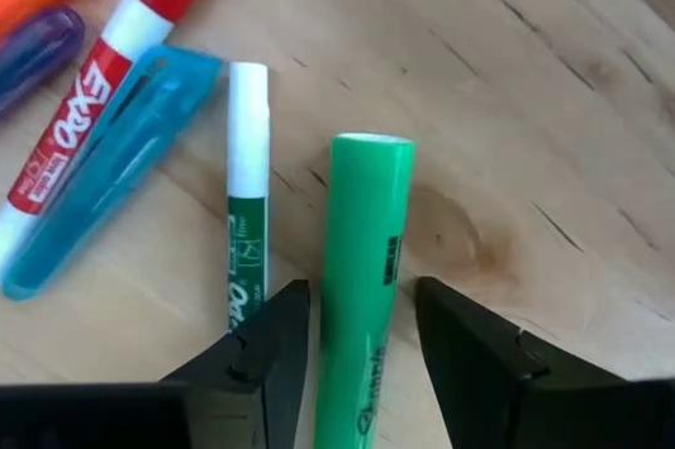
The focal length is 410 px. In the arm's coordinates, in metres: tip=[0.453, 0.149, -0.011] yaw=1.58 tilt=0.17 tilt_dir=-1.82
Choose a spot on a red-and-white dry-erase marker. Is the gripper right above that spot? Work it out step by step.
Red-and-white dry-erase marker: at (66, 129)
Going straight down, the gripper lands at: (363, 295)
Offset right in the picture ≈ -0.066 m
Offset up in the picture ≈ 0.044 m
Picture right, in the arm's axes = (cos(yaw), sin(yaw)) = (cos(1.58), sin(1.58)) = (-0.009, 1.000)
Picture up, in the arm's axes = (-sin(yaw), cos(yaw)) = (-1.000, -0.009)
Move = offset right · picture right + offset up · picture up = -0.066 · (-0.009, 1.000) + 0.044 · (-1.000, -0.009) = (-0.043, -0.066) m
Goal = tip + move = (0.453, 0.149) + (-0.043, -0.066) = (0.410, 0.083) m
Length of the move = √((-0.043)² + (-0.066)²) = 0.079 m
Lined up (within 0.02 m)? 0.079 ≥ 0.02, so no
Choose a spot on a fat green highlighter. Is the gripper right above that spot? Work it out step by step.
Fat green highlighter: at (361, 275)
Going straight down, the gripper lands at: (363, 295)
Offset right in the picture ≈ 0.000 m
Offset up in the picture ≈ 0.013 m
Picture right, in the arm's axes = (cos(yaw), sin(yaw)) = (cos(1.58), sin(1.58)) = (-0.009, 1.000)
Picture up, in the arm's axes = (-sin(yaw), cos(yaw)) = (-1.000, -0.009)
Move = offset right · picture right + offset up · picture up = 0.000 · (-0.009, 1.000) + 0.013 · (-1.000, -0.009) = (-0.013, 0.000) m
Goal = tip + move = (0.453, 0.149) + (-0.013, 0.000) = (0.440, 0.149) m
Length of the move = √((-0.013)² + 0.000²) = 0.013 m
Lined up (within 0.02 m)? 0.013 < 0.02, so yes
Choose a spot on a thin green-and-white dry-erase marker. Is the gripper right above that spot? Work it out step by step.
Thin green-and-white dry-erase marker: at (247, 186)
Going straight down, the gripper lands at: (363, 295)
Offset right in the picture ≈ -0.027 m
Offset up in the picture ≈ 0.030 m
Picture right, in the arm's axes = (cos(yaw), sin(yaw)) = (cos(1.58), sin(1.58)) = (-0.009, 1.000)
Picture up, in the arm's axes = (-sin(yaw), cos(yaw)) = (-1.000, -0.009)
Move = offset right · picture right + offset up · picture up = -0.027 · (-0.009, 1.000) + 0.030 · (-1.000, -0.009) = (-0.030, -0.027) m
Goal = tip + move = (0.453, 0.149) + (-0.030, -0.027) = (0.423, 0.122) m
Length of the move = √((-0.030)² + (-0.027)²) = 0.040 m
Lined up (within 0.02 m)? 0.040 ≥ 0.02, so no
